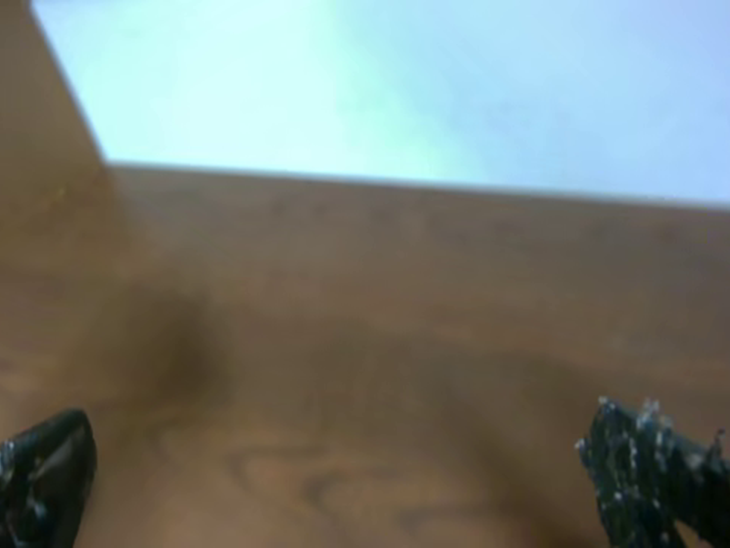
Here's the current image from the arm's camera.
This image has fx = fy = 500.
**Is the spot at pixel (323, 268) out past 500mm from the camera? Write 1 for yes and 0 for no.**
1

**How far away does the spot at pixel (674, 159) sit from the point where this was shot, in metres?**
It's about 0.731m away.

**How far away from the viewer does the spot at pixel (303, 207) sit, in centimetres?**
About 88.1cm.

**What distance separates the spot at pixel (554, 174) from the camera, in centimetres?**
That's 80.3cm.

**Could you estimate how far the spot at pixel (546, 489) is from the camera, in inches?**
18.6in.

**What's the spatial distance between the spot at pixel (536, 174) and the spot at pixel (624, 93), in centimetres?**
About 16.6cm.

